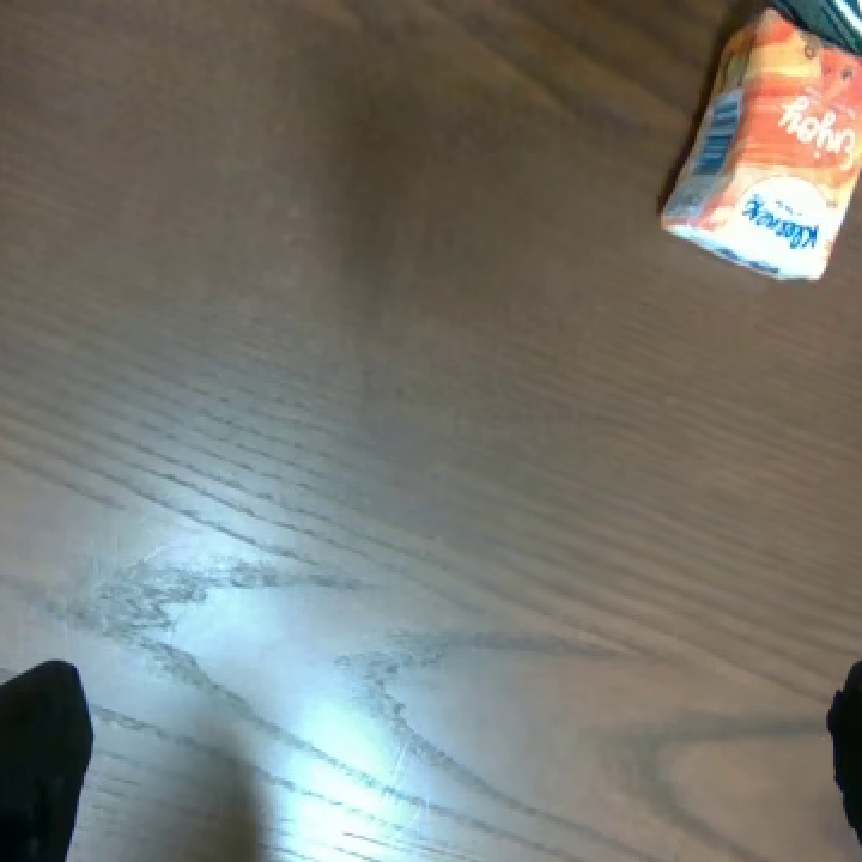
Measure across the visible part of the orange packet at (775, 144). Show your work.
True size ≈ 5.4 cm
Edge pixels: (704, 117), (858, 176)
Size in the image = sqrt((858 - 704)^2 + (176 - 117)^2) = 165 px
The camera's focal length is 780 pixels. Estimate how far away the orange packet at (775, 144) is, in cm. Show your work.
Depth = focal length * true size / size in the image = 780 * 5.4 / 165 = 25.5 cm
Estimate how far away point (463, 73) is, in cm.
26.4
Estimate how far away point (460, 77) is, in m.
0.26
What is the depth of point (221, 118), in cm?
25.4
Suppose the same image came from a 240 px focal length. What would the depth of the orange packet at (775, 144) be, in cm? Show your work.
Depth = focal length * true size / size in the image = 240 * 5.4 / 165 = 7.9 cm
